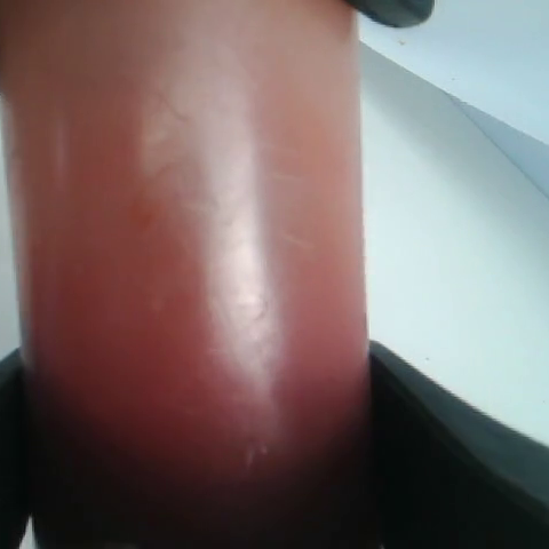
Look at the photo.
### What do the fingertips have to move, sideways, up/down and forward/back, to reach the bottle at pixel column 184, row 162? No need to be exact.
Left by 3mm / up by 56mm / back by 15mm.

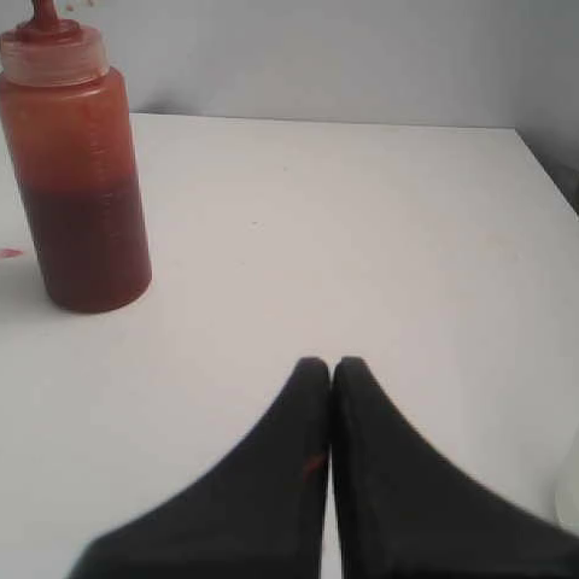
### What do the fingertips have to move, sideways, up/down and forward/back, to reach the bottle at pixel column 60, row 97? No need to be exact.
Left by 138mm / up by 47mm / forward by 233mm.

